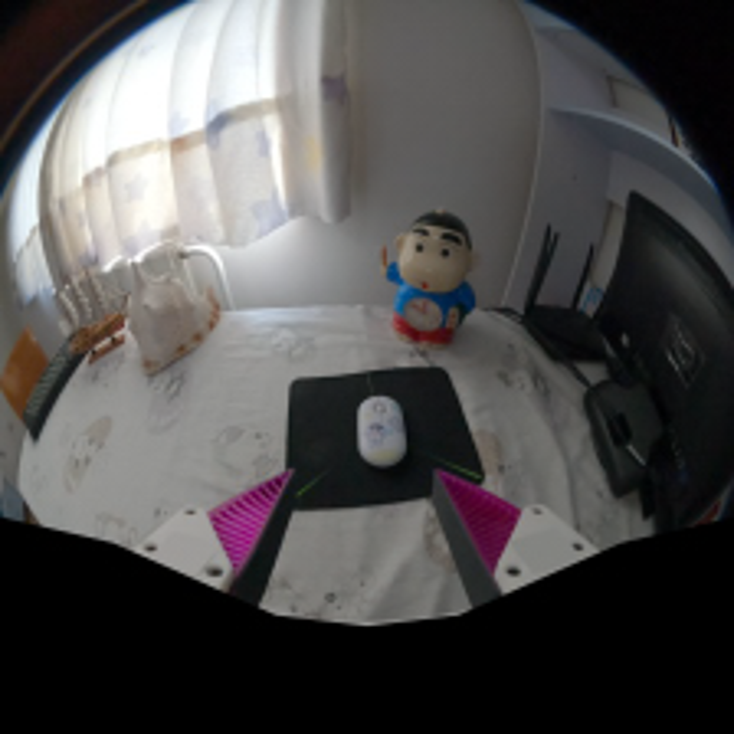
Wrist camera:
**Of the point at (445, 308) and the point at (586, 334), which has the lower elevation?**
point at (586, 334)

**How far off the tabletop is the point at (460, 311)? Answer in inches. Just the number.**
3.1

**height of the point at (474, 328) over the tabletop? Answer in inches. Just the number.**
0.0

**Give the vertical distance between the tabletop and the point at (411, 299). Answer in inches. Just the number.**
3.4

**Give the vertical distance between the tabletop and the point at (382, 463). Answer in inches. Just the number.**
0.8

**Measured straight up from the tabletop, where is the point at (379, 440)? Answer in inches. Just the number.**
1.2

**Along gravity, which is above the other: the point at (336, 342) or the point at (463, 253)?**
point at (463, 253)

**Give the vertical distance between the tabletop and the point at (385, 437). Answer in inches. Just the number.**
1.1

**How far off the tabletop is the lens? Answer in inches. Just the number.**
13.3

